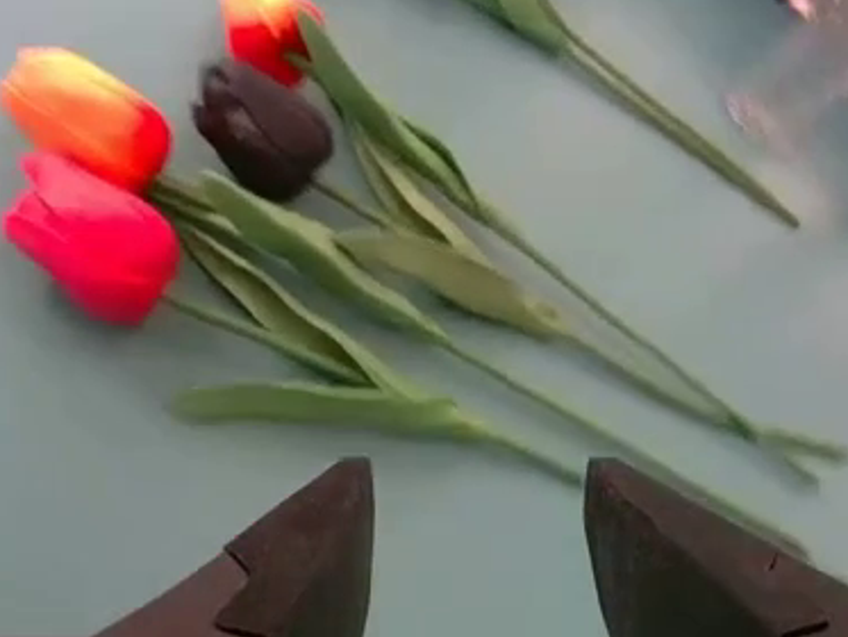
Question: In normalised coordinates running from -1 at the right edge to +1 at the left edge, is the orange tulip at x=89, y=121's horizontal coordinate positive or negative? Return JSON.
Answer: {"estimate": "positive"}

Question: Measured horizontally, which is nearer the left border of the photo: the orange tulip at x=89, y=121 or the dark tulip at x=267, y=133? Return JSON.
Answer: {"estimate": "the orange tulip"}

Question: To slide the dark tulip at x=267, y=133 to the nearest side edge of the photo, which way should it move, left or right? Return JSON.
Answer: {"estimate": "left"}

